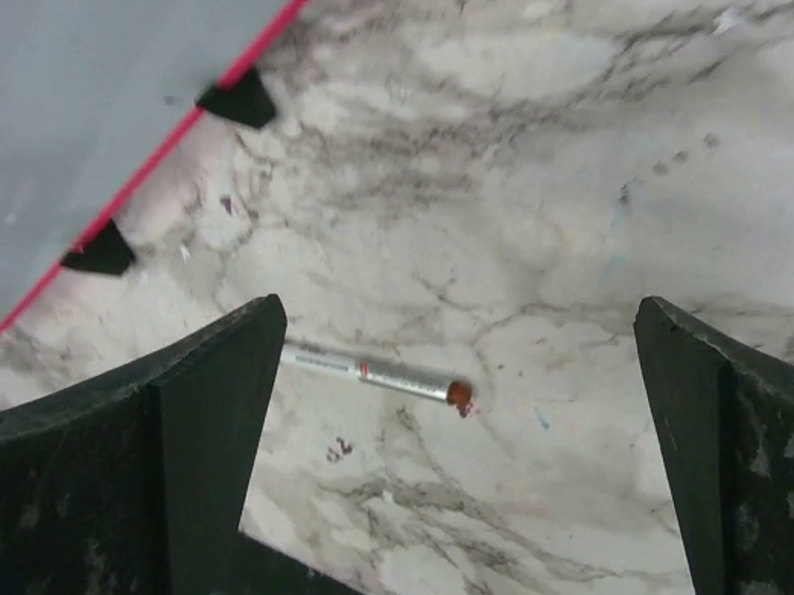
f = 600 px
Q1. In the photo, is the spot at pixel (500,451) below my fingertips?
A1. yes

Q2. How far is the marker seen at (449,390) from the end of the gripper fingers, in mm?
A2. 121 mm

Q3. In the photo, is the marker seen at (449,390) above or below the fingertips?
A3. below

